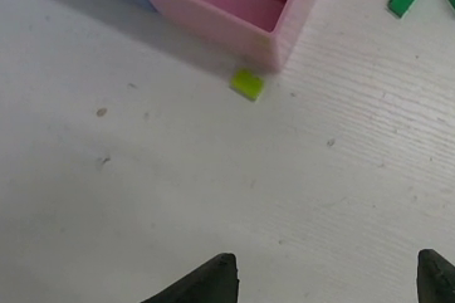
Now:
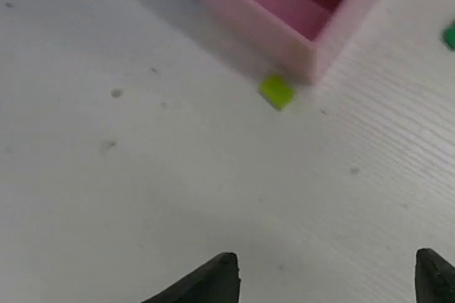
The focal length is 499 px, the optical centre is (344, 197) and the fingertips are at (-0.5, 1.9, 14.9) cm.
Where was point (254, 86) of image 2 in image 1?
[225, 83]
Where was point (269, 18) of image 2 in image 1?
[228, 18]
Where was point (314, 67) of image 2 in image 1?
[277, 55]
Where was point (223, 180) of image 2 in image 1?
[212, 173]
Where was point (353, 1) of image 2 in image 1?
out of view
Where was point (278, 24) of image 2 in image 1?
[237, 22]
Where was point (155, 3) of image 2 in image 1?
[118, 23]
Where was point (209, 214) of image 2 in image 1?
[204, 206]
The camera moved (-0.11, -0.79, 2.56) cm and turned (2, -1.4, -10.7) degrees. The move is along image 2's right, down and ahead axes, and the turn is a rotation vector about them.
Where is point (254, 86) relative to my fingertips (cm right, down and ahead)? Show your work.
Same point in image 1: (225, 83)
Lens distortion: small
Without the rotation = (225, 83) rotated by (-2, 1.4, 10.7) degrees = (260, 83)
Shift in x = 260 − 254 = 6 px, too small to triangulate
Depth by eye ≈ 26.0 cm
Right of the camera = (x − centre x) × depth ÷ focal length = (254 − 344) × 26.0 ÷ 499 = -4.7 cm
Down from the camera = (y − centre y) × depth ÷ focal length = (86 − 197) × 26.0 ÷ 499 = -5.8 cm
Offset = (right, down, depth) − fingertips = (-4.7, -5.8, 26.0) − (-0.5, 1.9, 14.9) = (-4.2, -7.7, 11.1) cm
Would the fingertips close on that exact spot? no
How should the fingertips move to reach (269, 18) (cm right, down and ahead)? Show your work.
Same point in image 1: (228, 18)
Lens distortion: small
Without the rotation = (228, 18) rotated by (-2, 1.4, 10.7) degrees = (275, 21)
Shift in x = 275 − 269 = 6 px, too small to triangulate
Depth by eye ≈ 19.0 cm
Right of the camera = (x − centre x) × depth ÷ focal length = (269 − 344) × 19.0 ÷ 499 = -2.9 cm
Down from the camera = (y − centre y) × depth ÷ focal length = (18 − 197) × 19.0 ÷ 499 = -6.8 cm
Offset = (right, down, depth) − fingertips = (-2.9, -6.8, 19.0) − (-0.5, 1.9, 14.9) = (-2.4, -8.7, 4.1) cm
Would the fingertips close on that exact spot? no
